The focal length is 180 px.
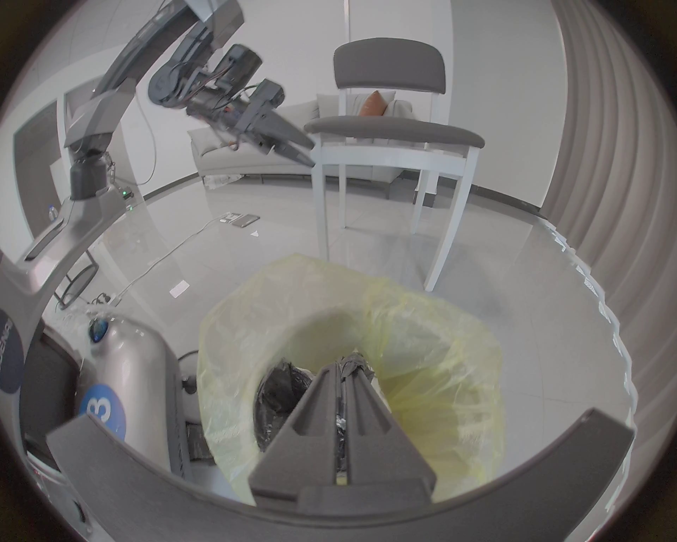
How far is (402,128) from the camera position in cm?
27.8

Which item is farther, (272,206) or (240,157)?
(240,157)

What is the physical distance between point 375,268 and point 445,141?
1.456 feet

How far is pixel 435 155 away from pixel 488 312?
1.587 ft

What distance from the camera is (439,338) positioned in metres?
0.174

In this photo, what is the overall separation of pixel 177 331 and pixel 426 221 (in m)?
1.196

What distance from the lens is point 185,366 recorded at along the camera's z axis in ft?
1.159

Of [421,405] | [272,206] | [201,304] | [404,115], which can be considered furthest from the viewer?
[272,206]

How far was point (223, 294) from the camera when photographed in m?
0.554

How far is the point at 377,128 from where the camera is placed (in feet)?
0.938

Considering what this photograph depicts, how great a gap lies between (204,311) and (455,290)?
2.695 ft

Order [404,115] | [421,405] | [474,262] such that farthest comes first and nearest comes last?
1. [404,115]
2. [474,262]
3. [421,405]

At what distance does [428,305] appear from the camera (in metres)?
0.202

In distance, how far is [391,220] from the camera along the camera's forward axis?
36.92 inches

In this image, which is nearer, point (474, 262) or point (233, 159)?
point (474, 262)

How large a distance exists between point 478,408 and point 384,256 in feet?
2.006

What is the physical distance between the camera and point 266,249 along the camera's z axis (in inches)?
29.33

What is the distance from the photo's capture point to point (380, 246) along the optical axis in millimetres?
745

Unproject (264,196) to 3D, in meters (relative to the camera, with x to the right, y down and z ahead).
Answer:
(-0.589, -0.598, 1.329)

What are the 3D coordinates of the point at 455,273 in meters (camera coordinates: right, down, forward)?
(0.431, 0.009, 0.606)

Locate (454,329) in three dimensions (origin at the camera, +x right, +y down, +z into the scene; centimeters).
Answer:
(12.8, 6.4, 17.7)

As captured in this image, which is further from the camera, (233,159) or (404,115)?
(233,159)

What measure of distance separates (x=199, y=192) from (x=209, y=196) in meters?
0.424
